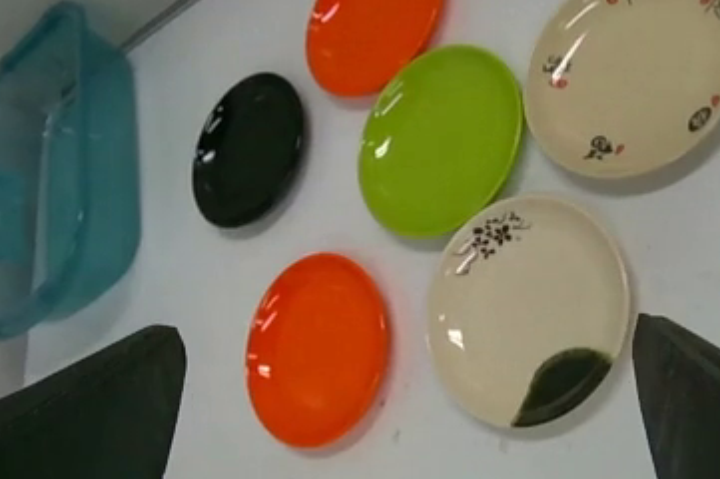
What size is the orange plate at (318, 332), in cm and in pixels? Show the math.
Physical size ≈ 15.0 cm
Edges: (317, 254), (317, 446)
Size in the image = 446 − 254 = 192 px
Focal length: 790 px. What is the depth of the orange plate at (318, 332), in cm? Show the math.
Distance from the camera = focal length × physical size ÷ size in the image = 790 × 15.0 ÷ 192 = 61.7 cm
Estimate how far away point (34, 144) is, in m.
1.005
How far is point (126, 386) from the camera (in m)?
0.122
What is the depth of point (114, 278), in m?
0.812
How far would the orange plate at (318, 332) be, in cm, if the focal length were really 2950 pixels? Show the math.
Distance from the camera = focal length × physical size ÷ size in the image = 2950 × 15.0 ÷ 192 = 230.5 cm
